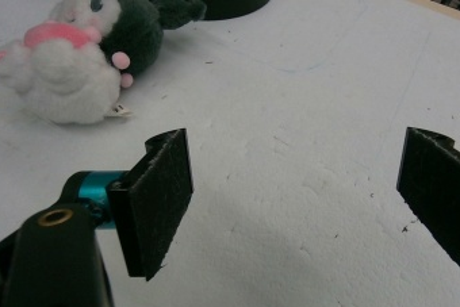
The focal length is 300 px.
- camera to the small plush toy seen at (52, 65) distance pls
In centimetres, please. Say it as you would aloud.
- fourteen centimetres
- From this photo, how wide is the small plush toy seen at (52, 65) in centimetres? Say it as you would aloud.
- five centimetres
